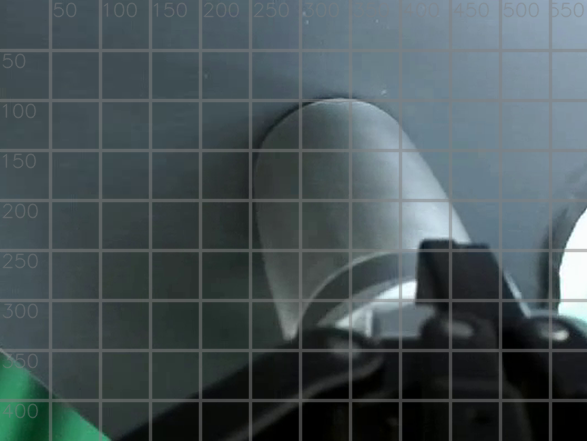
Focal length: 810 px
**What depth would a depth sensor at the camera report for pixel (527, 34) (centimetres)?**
Roughly 45.7 cm.

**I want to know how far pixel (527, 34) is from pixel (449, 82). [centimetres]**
Roughly 5.1 cm.

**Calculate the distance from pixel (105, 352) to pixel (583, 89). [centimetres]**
Roughly 33.0 cm.

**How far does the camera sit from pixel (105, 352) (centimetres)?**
Roughly 51.1 cm.

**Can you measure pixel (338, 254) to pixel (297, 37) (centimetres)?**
Roughly 19.1 cm.

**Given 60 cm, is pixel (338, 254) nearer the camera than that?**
Yes.

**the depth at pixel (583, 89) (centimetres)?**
Roughly 47.2 cm.

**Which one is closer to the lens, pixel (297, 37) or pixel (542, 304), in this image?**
Pixel (297, 37).

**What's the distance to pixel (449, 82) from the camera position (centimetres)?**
Roughly 46.4 cm.

